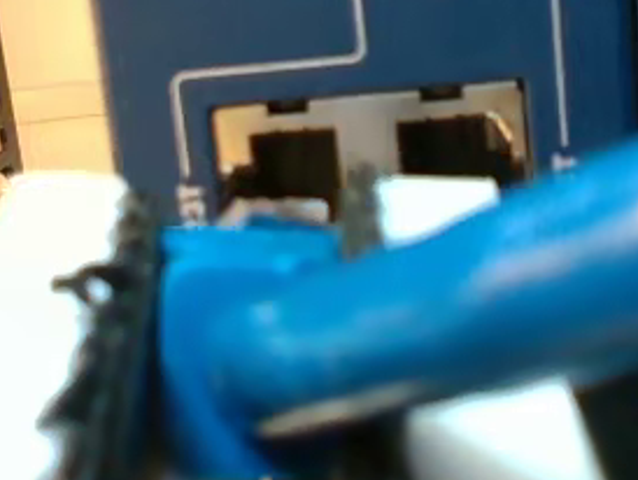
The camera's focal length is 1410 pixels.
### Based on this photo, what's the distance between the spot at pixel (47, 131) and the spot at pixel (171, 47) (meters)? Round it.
0.45

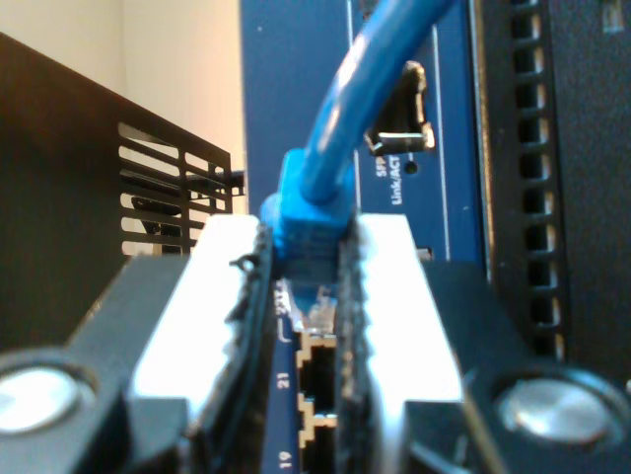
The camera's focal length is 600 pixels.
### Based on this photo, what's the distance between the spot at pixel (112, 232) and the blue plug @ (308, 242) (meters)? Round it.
0.28

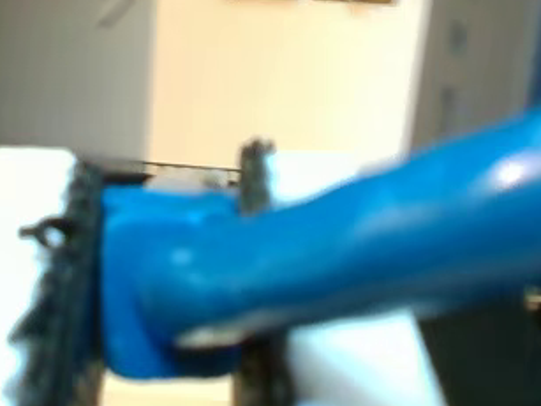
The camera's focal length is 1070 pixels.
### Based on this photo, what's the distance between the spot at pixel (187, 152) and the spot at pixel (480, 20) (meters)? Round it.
2.66

